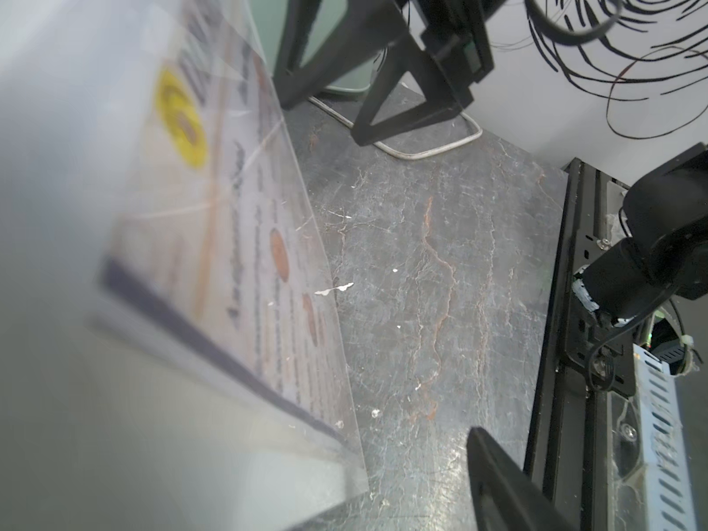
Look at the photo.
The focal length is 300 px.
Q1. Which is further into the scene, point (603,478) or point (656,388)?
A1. Point (656,388).

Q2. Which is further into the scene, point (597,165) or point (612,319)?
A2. Point (597,165).

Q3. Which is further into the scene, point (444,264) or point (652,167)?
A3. Point (652,167).

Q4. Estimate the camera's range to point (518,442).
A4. 220 mm.

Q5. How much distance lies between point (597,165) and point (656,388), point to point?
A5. 390 mm.

